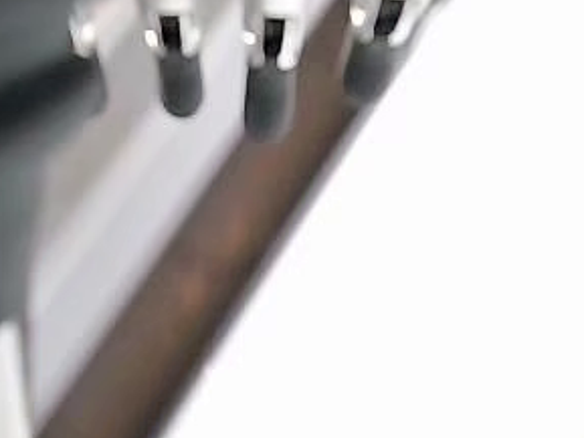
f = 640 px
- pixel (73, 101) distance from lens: 6.0 cm
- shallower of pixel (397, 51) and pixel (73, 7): pixel (73, 7)
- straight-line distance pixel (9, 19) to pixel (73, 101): 1.0 cm
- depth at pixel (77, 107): 6.0 cm
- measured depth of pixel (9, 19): 5.1 cm
